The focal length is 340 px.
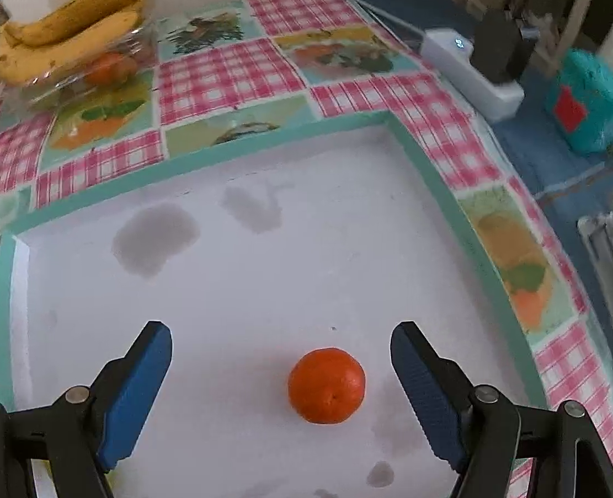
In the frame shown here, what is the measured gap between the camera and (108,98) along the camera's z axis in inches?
10.26

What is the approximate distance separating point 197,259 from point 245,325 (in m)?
0.05

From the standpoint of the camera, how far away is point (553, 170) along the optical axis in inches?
9.27

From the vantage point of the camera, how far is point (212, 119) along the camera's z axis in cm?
23.8

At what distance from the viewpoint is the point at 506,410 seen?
2.59 inches

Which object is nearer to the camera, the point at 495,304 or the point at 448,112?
the point at 495,304

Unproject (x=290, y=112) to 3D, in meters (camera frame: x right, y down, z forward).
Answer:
(-0.011, -0.103, 0.243)

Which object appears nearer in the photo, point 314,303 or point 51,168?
point 314,303

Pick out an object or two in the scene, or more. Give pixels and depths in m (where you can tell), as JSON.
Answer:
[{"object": "white tray", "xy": [21, 239], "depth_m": 0.180}, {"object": "power strip", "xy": [468, 79], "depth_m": 0.258}, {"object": "teal box", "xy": [592, 106]}]

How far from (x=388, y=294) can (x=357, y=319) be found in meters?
0.02

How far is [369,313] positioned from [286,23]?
329mm

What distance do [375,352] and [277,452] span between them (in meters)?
0.07

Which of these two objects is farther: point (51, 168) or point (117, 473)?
point (51, 168)

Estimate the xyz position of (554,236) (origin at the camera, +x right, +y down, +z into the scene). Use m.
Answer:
(0.190, -0.007, 0.208)

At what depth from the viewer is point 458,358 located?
0.17m

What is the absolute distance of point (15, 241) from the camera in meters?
0.17

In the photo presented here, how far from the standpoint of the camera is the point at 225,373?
165 millimetres

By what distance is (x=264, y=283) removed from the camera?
0.19m
